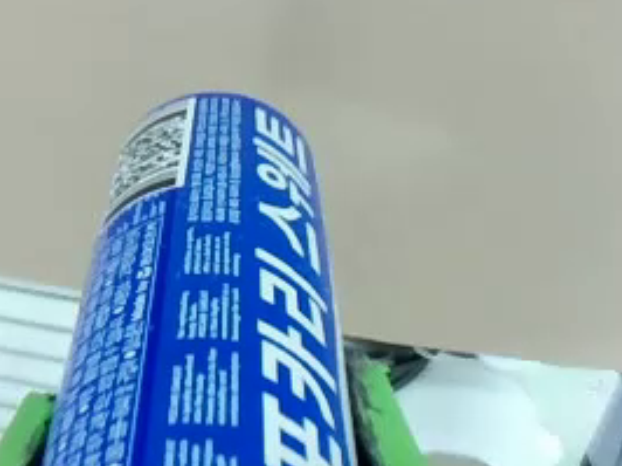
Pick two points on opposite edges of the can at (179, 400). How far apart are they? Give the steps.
True size: about 4.5 cm
Endpoints: (57, 400), (349, 400)
Apparent size = 349 - 57 = 292 px
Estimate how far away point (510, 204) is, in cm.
39.0
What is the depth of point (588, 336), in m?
0.420
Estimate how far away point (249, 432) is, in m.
0.108
